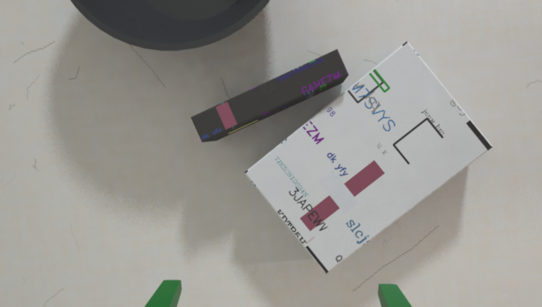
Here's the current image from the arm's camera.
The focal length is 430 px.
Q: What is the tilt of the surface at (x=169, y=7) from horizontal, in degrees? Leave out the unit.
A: 0
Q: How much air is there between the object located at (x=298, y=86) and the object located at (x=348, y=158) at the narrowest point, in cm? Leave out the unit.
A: 0.5
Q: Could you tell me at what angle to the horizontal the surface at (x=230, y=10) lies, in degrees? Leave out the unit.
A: 53
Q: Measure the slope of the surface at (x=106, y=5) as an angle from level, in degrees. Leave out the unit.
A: 63
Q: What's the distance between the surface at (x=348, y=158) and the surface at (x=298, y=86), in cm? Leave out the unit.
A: 4.5
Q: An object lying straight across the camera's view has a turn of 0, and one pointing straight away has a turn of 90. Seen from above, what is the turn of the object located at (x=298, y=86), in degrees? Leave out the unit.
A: 24
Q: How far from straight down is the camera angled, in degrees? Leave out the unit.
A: 5
